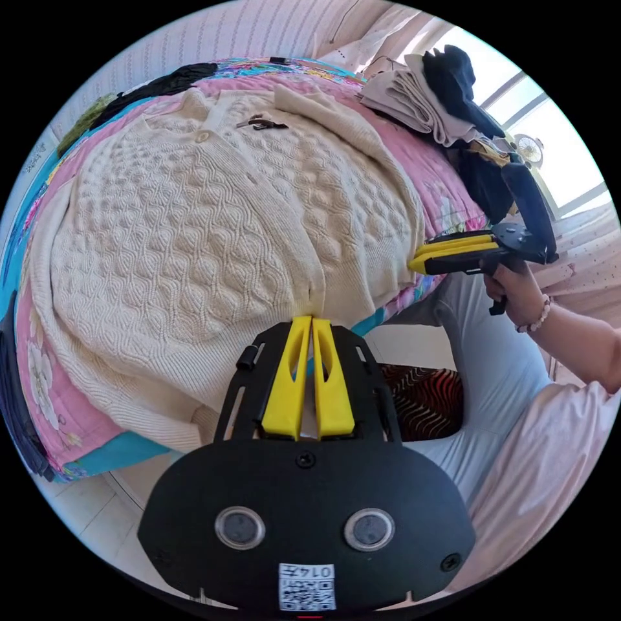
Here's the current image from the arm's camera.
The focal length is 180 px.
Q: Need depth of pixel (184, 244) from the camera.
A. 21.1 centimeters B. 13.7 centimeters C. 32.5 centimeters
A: B
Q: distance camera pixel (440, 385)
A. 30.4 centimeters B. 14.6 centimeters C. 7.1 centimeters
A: A
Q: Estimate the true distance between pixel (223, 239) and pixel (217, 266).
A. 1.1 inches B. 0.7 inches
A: A
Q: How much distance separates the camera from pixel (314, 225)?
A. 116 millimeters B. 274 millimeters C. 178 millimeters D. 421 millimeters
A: C
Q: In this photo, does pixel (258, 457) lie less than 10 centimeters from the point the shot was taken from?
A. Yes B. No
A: A
